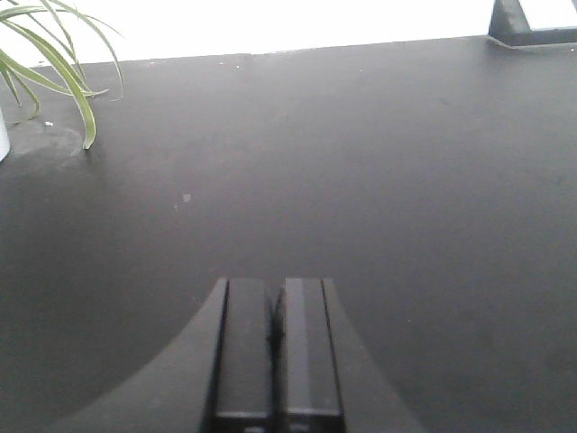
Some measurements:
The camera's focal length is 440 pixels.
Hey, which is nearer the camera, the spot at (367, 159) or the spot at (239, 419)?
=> spot at (239, 419)
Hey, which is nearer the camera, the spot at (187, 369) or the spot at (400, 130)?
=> spot at (187, 369)
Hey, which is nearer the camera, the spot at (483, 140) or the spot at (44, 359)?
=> spot at (44, 359)
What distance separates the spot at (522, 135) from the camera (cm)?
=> 46.8
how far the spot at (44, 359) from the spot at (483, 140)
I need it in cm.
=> 43.5
